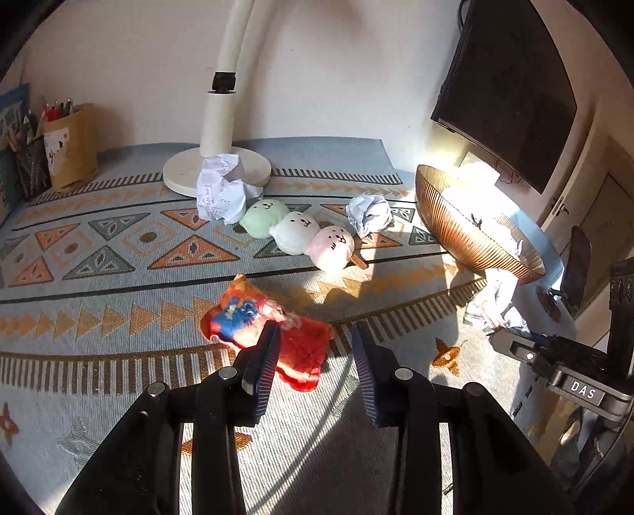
(1) Give me the depth of point x=376, y=241.
Solution: 11.5 in
(2) how far apart point x=170, y=324 and point x=400, y=163
Solution: 23.0 in
(3) how far away is point x=244, y=336 from the camera in this shot
Solution: 5.3 in
(4) What's the 3D distance point x=376, y=241 to point x=417, y=102?
Solution: 15.6 in
(5) Which is nearer to us in this shot, point x=417, y=102 or point x=170, y=324?
Solution: point x=170, y=324
